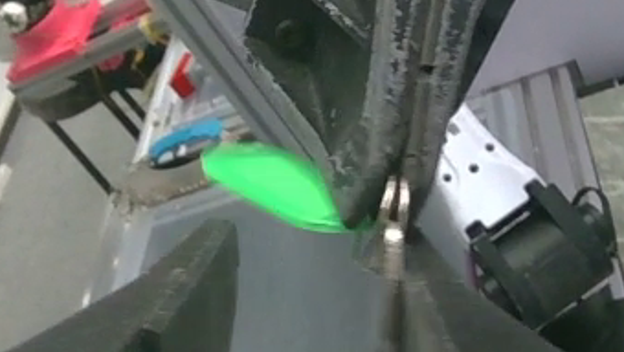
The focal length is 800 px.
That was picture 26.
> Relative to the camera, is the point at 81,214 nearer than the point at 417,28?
no
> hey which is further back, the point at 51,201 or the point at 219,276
The point at 51,201, I'd say.
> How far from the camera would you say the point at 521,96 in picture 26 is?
Looks like 79 cm.
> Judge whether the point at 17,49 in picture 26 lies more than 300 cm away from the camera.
no
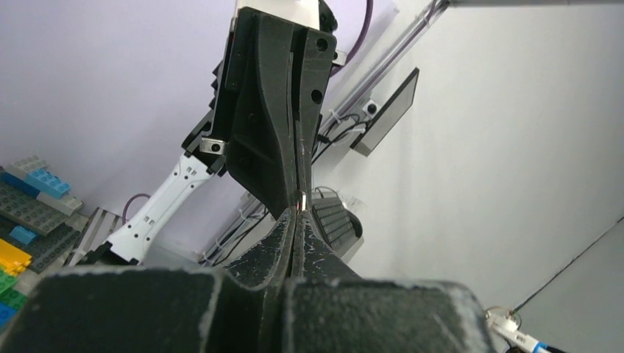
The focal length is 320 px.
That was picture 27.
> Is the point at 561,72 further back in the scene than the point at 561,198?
no
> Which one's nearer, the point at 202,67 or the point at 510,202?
The point at 202,67, it seems.
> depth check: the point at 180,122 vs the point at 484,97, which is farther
It would be the point at 484,97.
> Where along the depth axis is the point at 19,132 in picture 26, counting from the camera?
The point at 19,132 in picture 26 sits about 324 cm away.
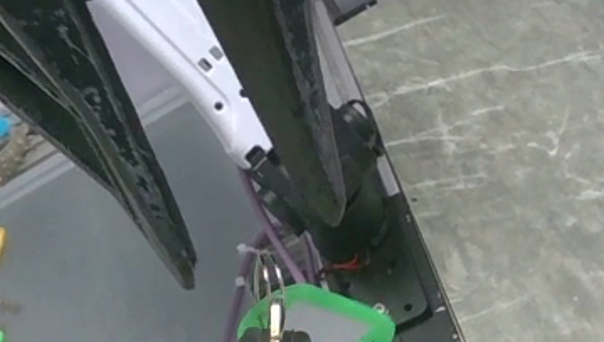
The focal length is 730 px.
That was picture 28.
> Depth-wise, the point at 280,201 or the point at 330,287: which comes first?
The point at 280,201 is closer.
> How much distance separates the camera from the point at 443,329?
Its depth is about 52 cm.
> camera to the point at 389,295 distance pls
Estimated at 55 cm.
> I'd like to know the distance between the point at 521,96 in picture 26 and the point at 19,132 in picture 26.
~282 cm
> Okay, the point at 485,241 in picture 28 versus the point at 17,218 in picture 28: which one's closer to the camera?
It's the point at 485,241 in picture 28.
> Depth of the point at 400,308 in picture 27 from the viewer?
3 cm or so.
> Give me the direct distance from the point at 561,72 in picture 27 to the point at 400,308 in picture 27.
Approximately 146 cm.
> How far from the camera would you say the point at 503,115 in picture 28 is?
About 61 cm.
